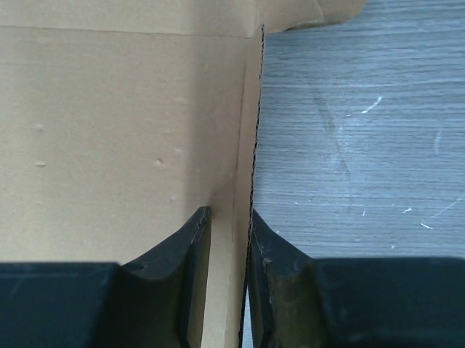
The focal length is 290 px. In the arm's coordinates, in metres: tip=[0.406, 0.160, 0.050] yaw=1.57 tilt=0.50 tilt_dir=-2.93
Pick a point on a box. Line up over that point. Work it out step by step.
Box: at (129, 98)
Going straight down, the gripper lands at: (231, 185)
Error right in the picture ≈ -0.059 m
Error up in the picture ≈ 0.053 m
Picture right, in the arm's axes = (cos(yaw), sin(yaw)) = (cos(1.57), sin(1.57)) = (0.001, 1.000)
Picture up, in the arm's axes = (-sin(yaw), cos(yaw)) = (-1.000, 0.001)
Move = error right × picture right + error up × picture up = -0.059 × (0.001, 1.000) + 0.053 × (-1.000, 0.001) = (-0.053, -0.059) m
Target = tip + move = (0.406, 0.160) + (-0.053, -0.059) = (0.353, 0.101) m
Distance to move = √((-0.053)² + (-0.059)²) = 0.079 m
Lined up to begin with (within 0.02 m)? 0.079 ≥ 0.02, so no
